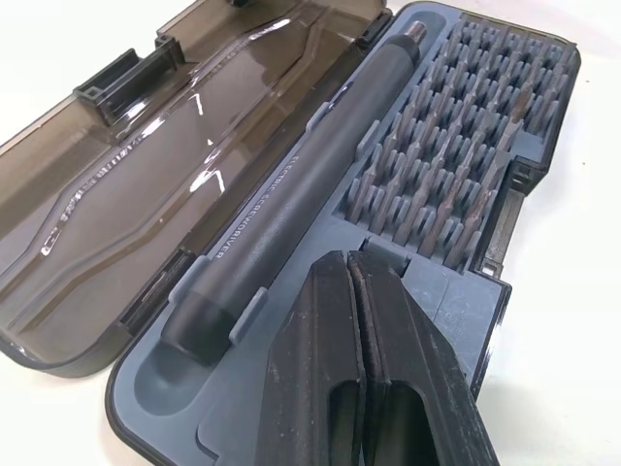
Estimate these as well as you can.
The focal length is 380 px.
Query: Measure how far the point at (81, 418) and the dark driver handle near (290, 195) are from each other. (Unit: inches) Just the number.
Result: 3.4
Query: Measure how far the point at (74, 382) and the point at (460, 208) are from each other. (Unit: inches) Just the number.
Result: 5.3
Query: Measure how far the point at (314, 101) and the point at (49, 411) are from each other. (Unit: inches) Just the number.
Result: 5.7
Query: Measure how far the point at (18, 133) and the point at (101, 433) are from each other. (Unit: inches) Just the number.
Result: 4.9
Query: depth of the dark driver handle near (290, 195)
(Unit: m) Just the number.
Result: 0.126
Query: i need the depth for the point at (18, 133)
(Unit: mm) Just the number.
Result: 154
